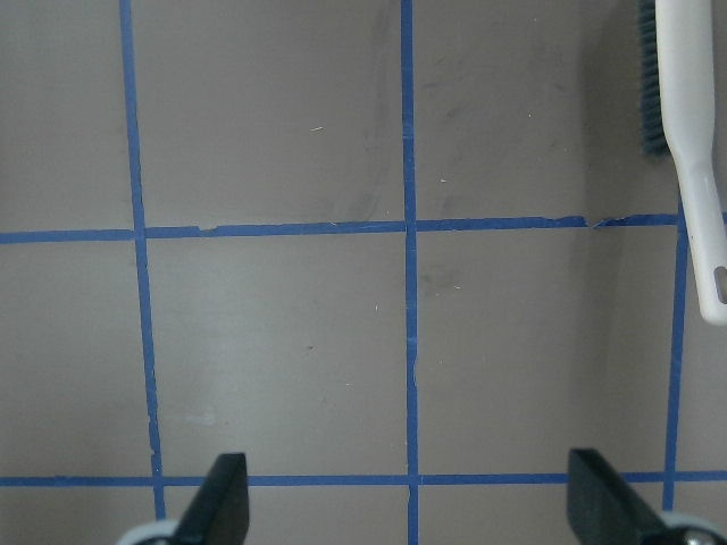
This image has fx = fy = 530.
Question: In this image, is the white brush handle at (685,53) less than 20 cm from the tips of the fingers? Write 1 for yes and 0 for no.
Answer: 0

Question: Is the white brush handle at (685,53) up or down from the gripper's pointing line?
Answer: up

